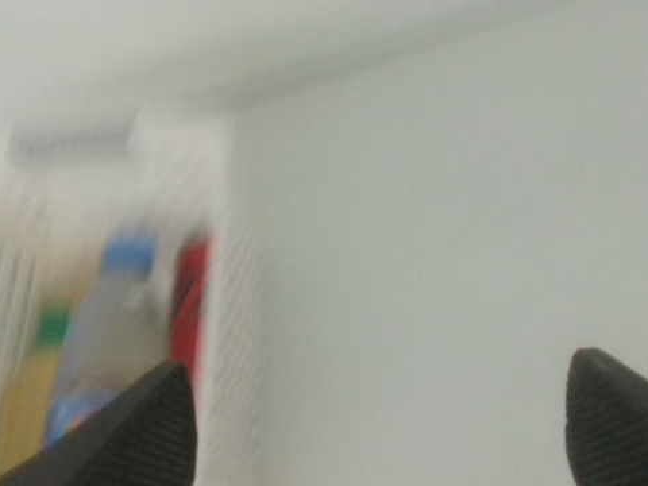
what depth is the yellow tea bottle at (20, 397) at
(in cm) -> ~41.3 cm
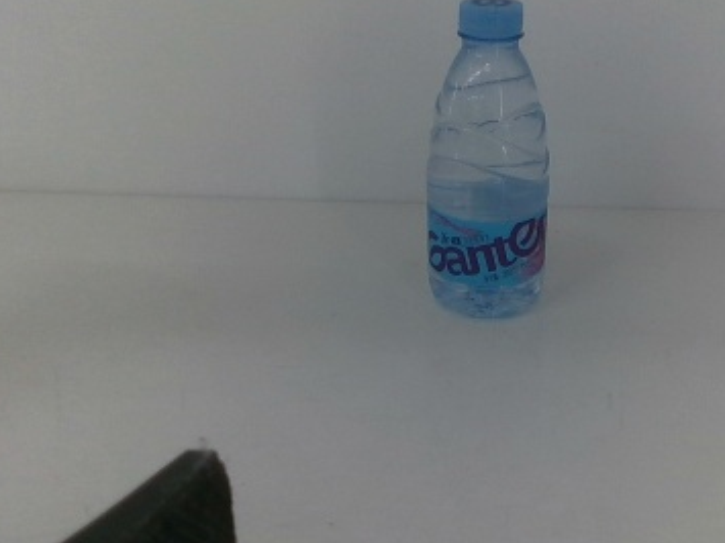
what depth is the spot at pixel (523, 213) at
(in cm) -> ~48.4 cm
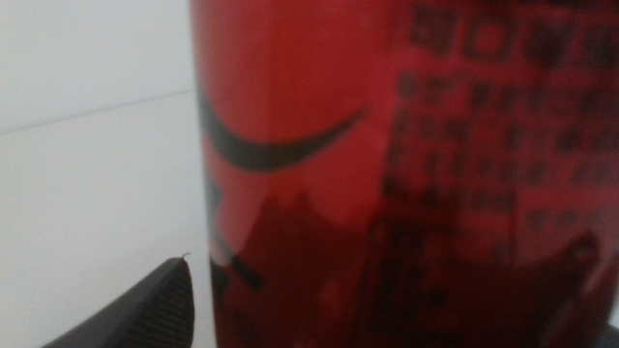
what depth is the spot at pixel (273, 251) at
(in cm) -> ~18.2 cm
